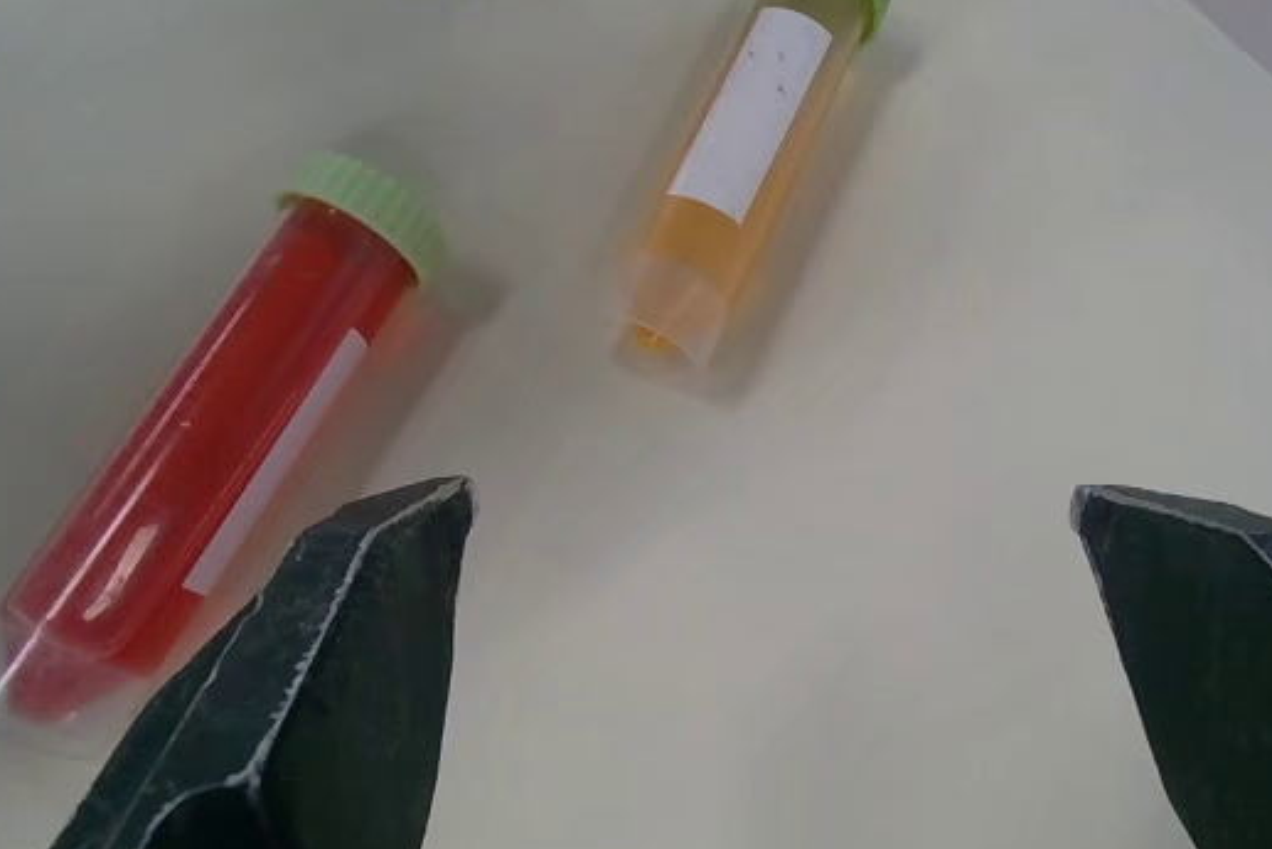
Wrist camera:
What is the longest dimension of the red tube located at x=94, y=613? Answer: It measures roughly 4.3 inches.
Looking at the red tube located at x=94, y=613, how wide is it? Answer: Around 1.1 inches, I'd say.
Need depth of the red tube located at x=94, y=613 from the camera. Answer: Approximately 6.7 inches.
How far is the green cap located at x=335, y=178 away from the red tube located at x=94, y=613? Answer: They're about 3.7 inches apart.
